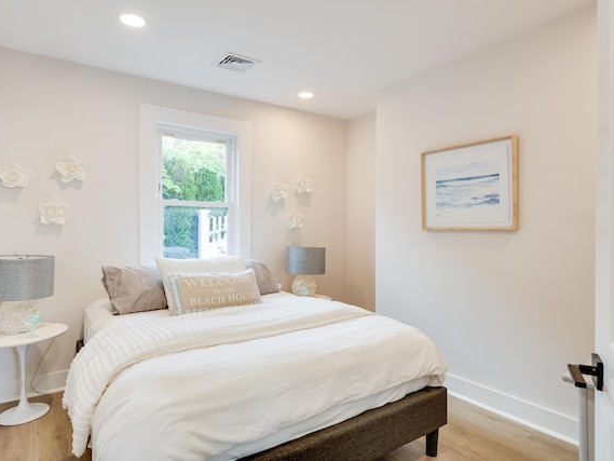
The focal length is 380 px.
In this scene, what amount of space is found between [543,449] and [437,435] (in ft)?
2.06

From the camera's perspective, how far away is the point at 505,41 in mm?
2596

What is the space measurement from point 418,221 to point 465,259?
517mm

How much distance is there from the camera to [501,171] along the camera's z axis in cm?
262

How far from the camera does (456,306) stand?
2904mm

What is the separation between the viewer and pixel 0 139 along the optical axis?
2.62 meters

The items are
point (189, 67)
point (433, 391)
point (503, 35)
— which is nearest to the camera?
point (433, 391)

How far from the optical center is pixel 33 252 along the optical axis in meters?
2.74

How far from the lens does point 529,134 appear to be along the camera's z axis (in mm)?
2491

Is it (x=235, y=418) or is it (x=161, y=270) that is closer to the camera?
(x=235, y=418)

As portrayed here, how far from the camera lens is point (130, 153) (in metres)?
3.13

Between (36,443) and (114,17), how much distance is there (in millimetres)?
2562

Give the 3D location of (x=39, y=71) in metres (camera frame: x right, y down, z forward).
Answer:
(-1.99, -1.18, 2.76)

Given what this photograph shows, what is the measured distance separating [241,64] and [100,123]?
123 centimetres

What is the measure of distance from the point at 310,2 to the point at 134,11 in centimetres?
104

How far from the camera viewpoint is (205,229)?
11.8 ft

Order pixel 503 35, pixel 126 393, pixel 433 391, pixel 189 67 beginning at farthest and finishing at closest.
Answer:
pixel 189 67 > pixel 503 35 > pixel 433 391 > pixel 126 393

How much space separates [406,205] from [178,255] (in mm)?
2080

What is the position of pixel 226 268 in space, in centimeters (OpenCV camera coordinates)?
(-64, 30, 295)

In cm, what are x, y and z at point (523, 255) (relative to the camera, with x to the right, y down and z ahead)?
(142, 16, 251)

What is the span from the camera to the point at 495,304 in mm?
2662

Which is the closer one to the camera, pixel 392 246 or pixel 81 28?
pixel 81 28

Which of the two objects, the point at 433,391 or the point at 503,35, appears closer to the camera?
the point at 433,391
